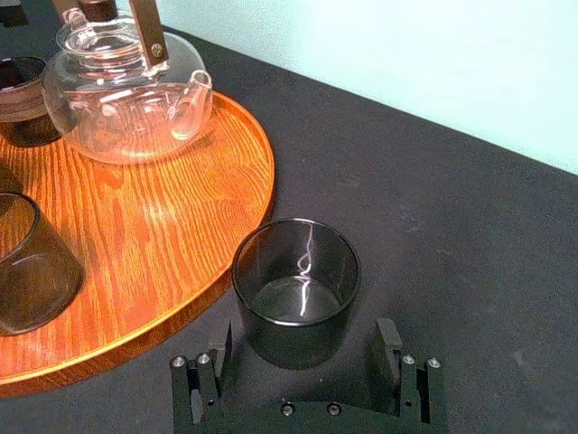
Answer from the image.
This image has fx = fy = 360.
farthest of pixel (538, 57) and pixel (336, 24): Pixel (336, 24)
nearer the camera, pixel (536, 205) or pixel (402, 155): Pixel (536, 205)
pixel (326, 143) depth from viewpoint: 13.6 inches
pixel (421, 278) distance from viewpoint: 9.5 inches
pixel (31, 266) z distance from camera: 7.6 inches
